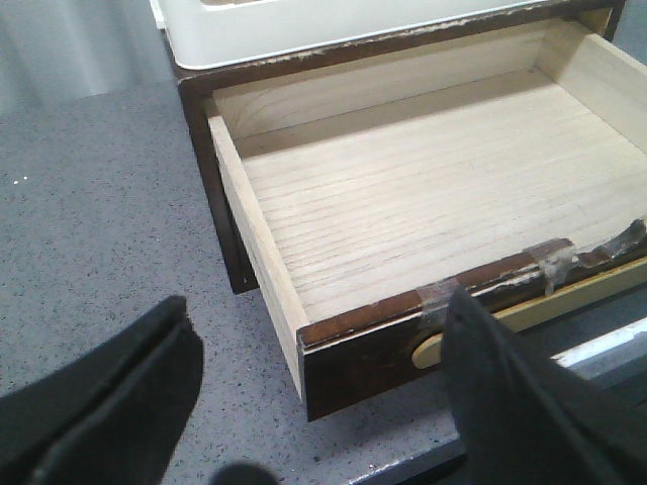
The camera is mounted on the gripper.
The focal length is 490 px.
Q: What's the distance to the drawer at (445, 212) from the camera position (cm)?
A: 33.8
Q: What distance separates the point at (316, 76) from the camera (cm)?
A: 37.6
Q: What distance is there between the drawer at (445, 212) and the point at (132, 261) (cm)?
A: 30.5
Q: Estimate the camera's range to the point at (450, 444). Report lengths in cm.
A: 34.3
